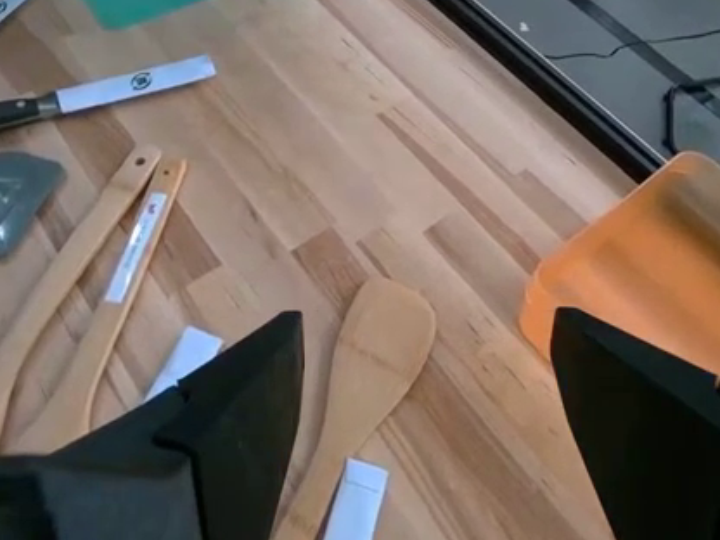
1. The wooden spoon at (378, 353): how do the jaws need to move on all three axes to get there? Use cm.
Left 1.6 centimeters, down 15.5 centimeters and forward 23.1 centimeters
